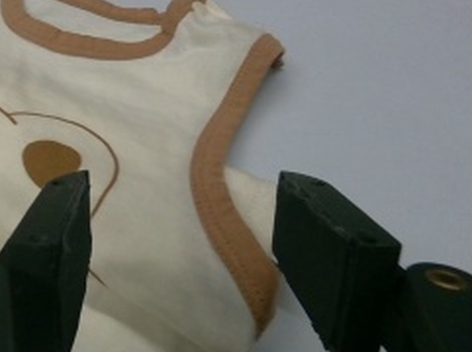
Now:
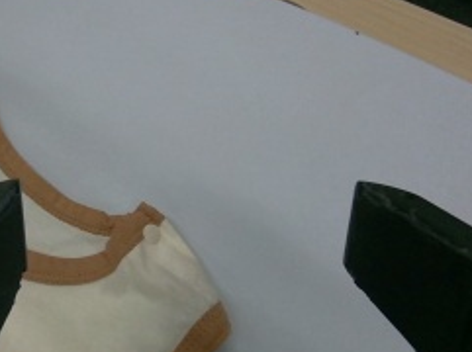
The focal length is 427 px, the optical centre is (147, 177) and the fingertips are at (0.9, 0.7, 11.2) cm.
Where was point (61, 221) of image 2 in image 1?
[119, 22]
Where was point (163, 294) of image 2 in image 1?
[221, 37]
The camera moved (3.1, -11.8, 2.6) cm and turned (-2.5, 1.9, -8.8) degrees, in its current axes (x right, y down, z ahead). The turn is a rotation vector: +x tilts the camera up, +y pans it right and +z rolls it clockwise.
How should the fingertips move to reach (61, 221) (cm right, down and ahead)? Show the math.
Same point in image 1: (119, 22)
Lens distortion: small
With the camera's turn undone = (119, 22) rotated by (2.5, -1.9, 8.8) degrees = (130, -3)
Parallax in y = -3 - 221 = -224 px
Pixels from centre = -3 - 177 = -180 px
Depth = (focal length * move down - pixels from centre * move ahead) / parallax = (427 * (-11.8) - (-180) * 2.6) / (-224) = (-5038.6 - (-468)) / (-224) = -4570.6 / (-224) = 20.4 cm
Right of the camera = (x - centre x) * depth / focal length = (61 - 147) * 20.4 / 427 = -4.1 cm
Down from the camera = (y - centre y) * depth / focal length = (221 - 177) * 20.4 / 427 = 2.1 cm
From the fingertips = (right, down, depth) - fingertips = (-4.1, 2.1, 20.4) - (0.9, 0.7, 11.2) = (-5.0, 1.4, 9.2) cm
Is that point where the fingertips would close? no
